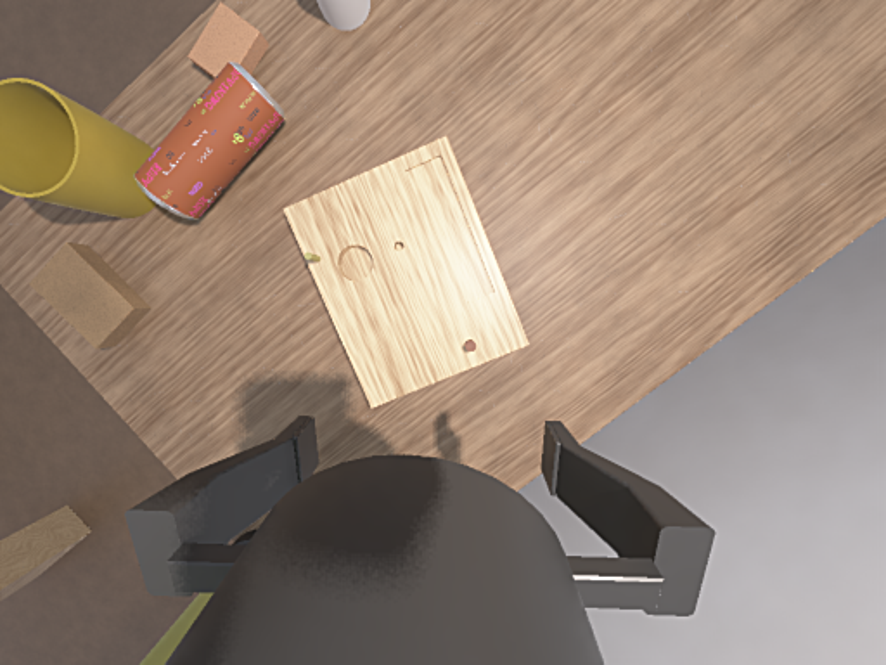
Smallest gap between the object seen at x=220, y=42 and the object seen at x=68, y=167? 8.8 centimetres
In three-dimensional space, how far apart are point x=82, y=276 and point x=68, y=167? 10.3 centimetres
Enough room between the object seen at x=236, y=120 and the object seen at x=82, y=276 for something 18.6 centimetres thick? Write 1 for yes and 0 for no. 0
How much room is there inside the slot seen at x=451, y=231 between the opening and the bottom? 0.3 centimetres
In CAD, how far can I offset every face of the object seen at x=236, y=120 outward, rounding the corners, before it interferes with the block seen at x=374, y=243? 5.3 centimetres
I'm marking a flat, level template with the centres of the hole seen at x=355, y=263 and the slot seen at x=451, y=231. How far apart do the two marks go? 9.4 centimetres
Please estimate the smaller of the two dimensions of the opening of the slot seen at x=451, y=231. 3.4 centimetres
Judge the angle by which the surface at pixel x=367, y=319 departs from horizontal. 0°
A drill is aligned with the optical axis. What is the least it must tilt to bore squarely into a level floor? 6°
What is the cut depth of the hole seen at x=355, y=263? 1.2 centimetres
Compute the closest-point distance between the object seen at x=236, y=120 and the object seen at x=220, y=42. 0.8 centimetres
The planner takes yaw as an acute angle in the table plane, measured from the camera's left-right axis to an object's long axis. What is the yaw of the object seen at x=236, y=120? 45°
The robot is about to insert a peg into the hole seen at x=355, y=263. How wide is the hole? 3.4 centimetres
